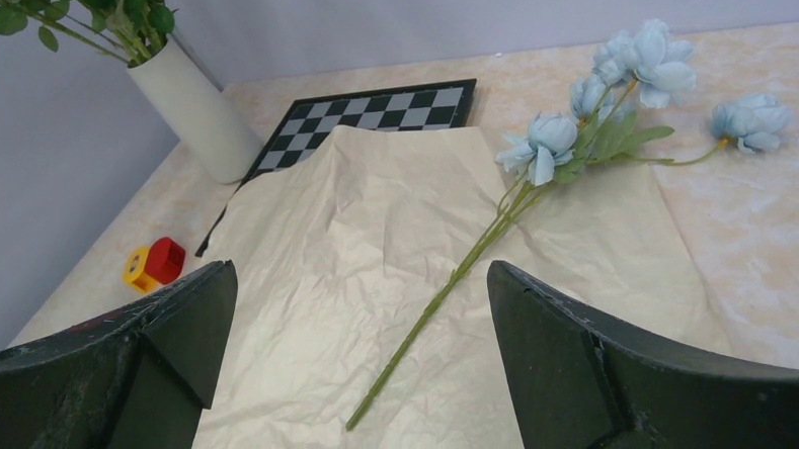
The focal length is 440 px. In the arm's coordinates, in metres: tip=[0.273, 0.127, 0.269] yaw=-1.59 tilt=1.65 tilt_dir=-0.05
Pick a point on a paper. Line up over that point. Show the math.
Paper: at (346, 232)
Spot straight below the gripper: below the picture
Error right in the picture ≈ -0.104 m
Error up in the picture ≈ 0.225 m
Picture right, in the arm's axes = (cos(yaw), sin(yaw)) = (cos(-1.59), sin(-1.59)) = (-0.019, -1.000)
Picture up, in the arm's axes = (-sin(yaw), cos(yaw)) = (1.000, -0.019)
Move = error right × picture right + error up × picture up = -0.104 × (-0.019, -1.000) + 0.225 × (1.000, -0.019) = (0.227, 0.100) m
New position = tip + move = (0.273, 0.127) + (0.227, 0.100) = (0.500, 0.227) m
Distance to move = √(0.227² + 0.100²) = 0.248 m
Lined up before moving (within 0.02 m)? 0.248 ≥ 0.02, so no
